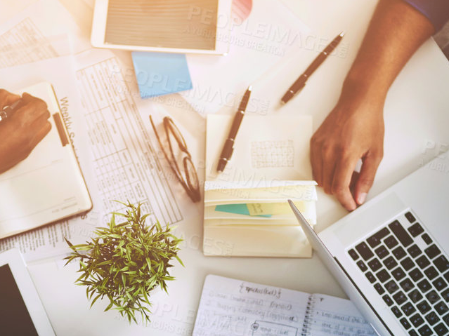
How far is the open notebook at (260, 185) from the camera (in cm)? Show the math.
Edge pixels: (257, 115), (257, 256)
Real size parallel to the image plane ~ 26.2 cm
Size in the image = 256 - 115 = 141 px
Focal length ~ 690 px
Distance = focal length * real size / size in the image = 690 * 26.2 / 141 = 128.2 cm
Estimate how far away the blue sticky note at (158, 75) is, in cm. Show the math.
Edge pixels: (135, 74), (190, 74)
Real size parallel to the image plane ~ 10.7 cm
Size in the image = 190 - 135 = 55 px
Distance = focal length * real size / size in the image = 690 * 10.7 / 55 = 134.2 cm
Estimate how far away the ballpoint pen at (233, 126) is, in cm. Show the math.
Edge pixels: (249, 87), (219, 173)
Real size parallel to the image plane ~ 17.3 cm
Size in the image = sqrt((249 - 219)**2 + (173 - 87)**2) = 91 px
Distance = focal length * real size / size in the image = 690 * 17.3 / 91 = 131.2 cm
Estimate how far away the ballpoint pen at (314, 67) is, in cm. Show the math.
Edge pixels: (343, 33), (281, 104)
Real size parallel to the image plane ~ 18.6 cm
Size in the image = sqrt((343 - 281)**2 + (104 - 33)**2) = 94 px
Distance = focal length * real size / size in the image = 690 * 18.6 / 94 = 136.5 cm
